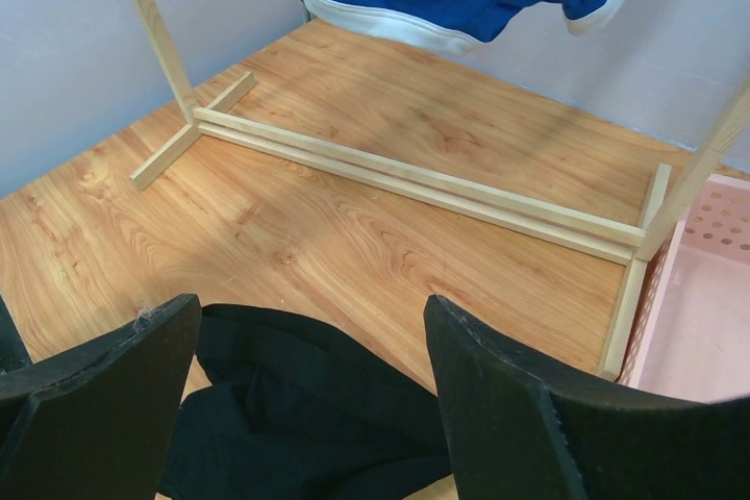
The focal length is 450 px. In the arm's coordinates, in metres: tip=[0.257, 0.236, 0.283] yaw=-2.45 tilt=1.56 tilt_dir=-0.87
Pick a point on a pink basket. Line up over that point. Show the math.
Pink basket: at (699, 358)
Spot straight below the gripper: (363, 478)
Error right in the image ≈ 0.288 m
Error up in the image ≈ 0.090 m
Image right, in the arm's axes = (cos(yaw), sin(yaw)) = (cos(-2.45), sin(-2.45)) = (-0.770, -0.638)
Image up, in the arm's axes = (-sin(yaw), cos(yaw)) = (0.638, -0.770)
Move = error right × image right + error up × image up = 0.288 × (-0.770, -0.638) + 0.090 × (0.638, -0.770) = (-0.164, -0.253) m
Goal = tip + move = (0.257, 0.236) + (-0.164, -0.253) = (0.093, -0.017) m
Length of the move = √((-0.164)² + (-0.253)²) = 0.302 m
Lined up to begin with (within 0.02 m)? 0.302 ≥ 0.02, so no
